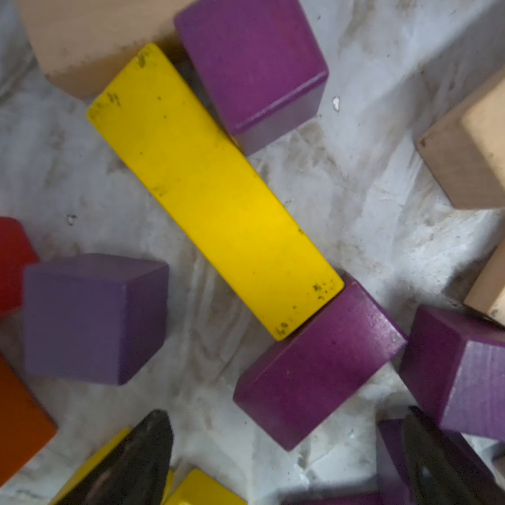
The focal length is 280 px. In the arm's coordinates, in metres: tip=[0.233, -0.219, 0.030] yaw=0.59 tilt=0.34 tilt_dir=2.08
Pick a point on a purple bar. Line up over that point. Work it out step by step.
Purple bar: at (315, 367)
Going straight down, the gripper lands at: (288, 418)
Gap right in the image ≈ 0.009 m
Gap up in the image ≈ 0.017 m
Image right, in the arm's axes = (cos(yaw), sin(yaw)) = (cos(0.59), sin(0.59)) = (0.831, 0.556)
Image up, in the arm's axes = (-sin(yaw), cos(yaw)) = (-0.556, 0.831)
Move = gap right · image right + gap up · image up = 0.009 · (0.831, 0.556) + 0.017 · (-0.556, 0.831) = (-0.002, 0.019) m
Goal = tip + move = (0.233, -0.219) + (-0.002, 0.019) = (0.231, -0.200) m
Length of the move = √((-0.002)² + 0.019²) = 0.019 m
Already lined up (within 0.02 m)? 0.019 < 0.02, so yes
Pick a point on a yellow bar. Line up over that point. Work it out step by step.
Yellow bar: at (147, 112)
Going straight down, the gripper lands at: (288, 418)
Gap right in the image ≈ -0.040 m
Gap up in the image ≈ 0.092 m
Image right, in the arm's axes = (cos(yaw), sin(yaw)) = (cos(0.59), sin(0.59)) = (0.831, 0.556)
Image up, in the arm's axes = (-sin(yaw), cos(yaw)) = (-0.556, 0.831)
Move = gap right · image right + gap up · image up = -0.040 · (0.831, 0.556) + 0.092 · (-0.556, 0.831) = (-0.084, 0.054) m
Goal = tip + move = (0.233, -0.219) + (-0.084, 0.054) = (0.149, -0.165) m
Length of the move = √((-0.084)² + 0.054²) = 0.100 m
Already lined up (within 0.02 m)? 0.100 ≥ 0.02, so no
